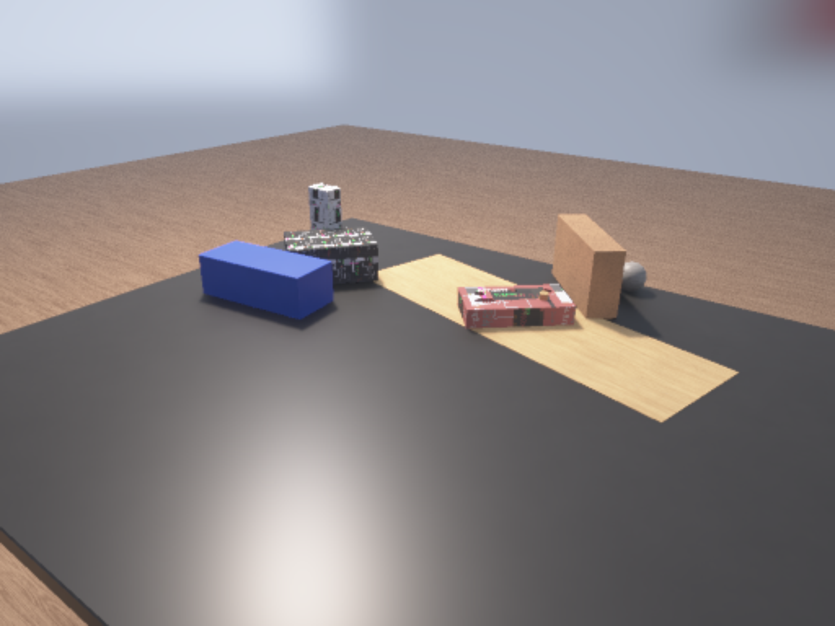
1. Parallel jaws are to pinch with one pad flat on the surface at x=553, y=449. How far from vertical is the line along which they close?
Approx. 0°.
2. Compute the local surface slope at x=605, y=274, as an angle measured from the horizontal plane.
Approx. 90°.
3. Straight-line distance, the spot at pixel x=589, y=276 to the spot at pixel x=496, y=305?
Approx. 17.0 cm.
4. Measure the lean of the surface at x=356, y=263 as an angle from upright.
Approx. 0°.
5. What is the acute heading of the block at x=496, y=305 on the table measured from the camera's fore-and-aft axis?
Approx. 84°.
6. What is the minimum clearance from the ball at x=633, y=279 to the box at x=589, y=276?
Approx. 4.5 cm.
